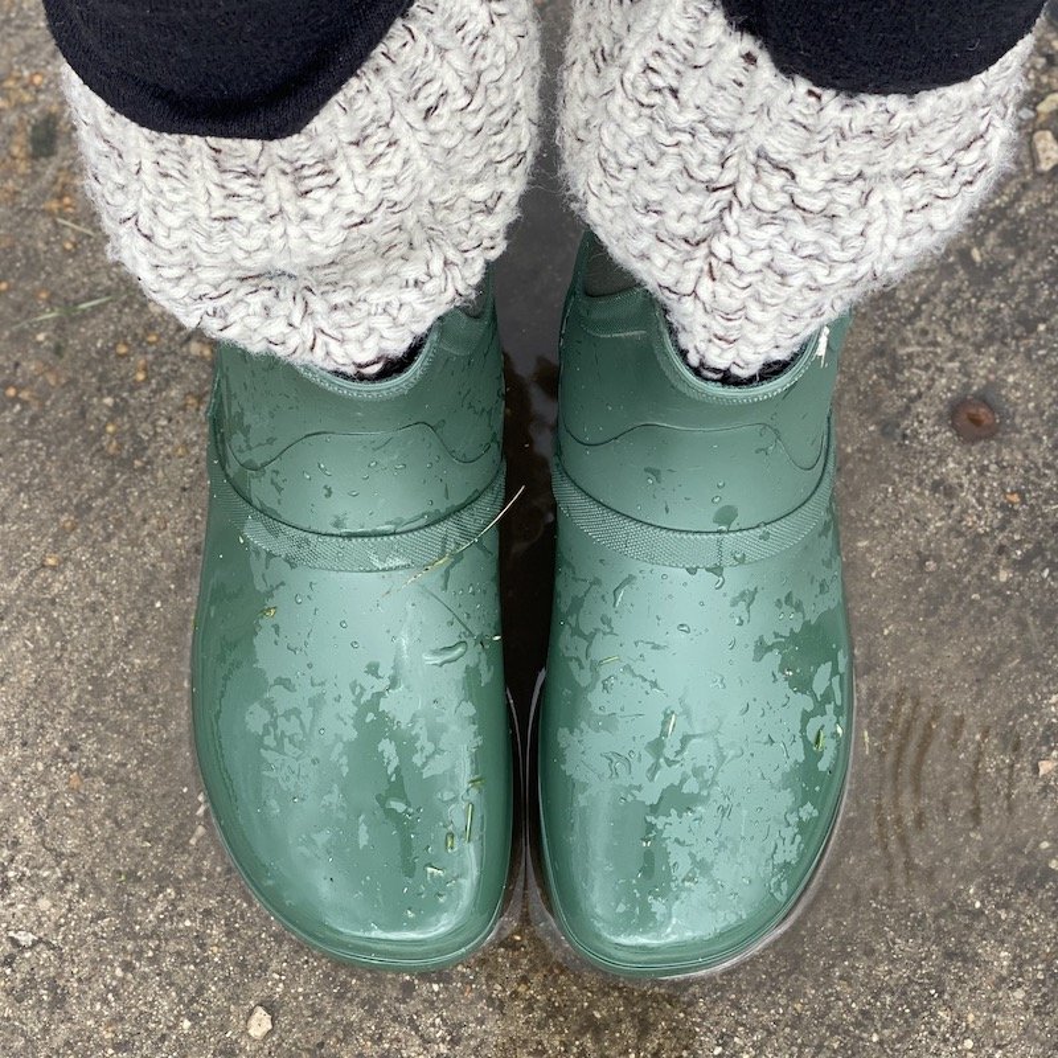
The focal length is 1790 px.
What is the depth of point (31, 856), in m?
0.68
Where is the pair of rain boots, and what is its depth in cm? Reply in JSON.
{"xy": [627, 653], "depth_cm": 60.6}
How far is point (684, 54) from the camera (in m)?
0.44
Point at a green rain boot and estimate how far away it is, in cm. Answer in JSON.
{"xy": [687, 644], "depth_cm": 60.2}
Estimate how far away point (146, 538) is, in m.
0.70
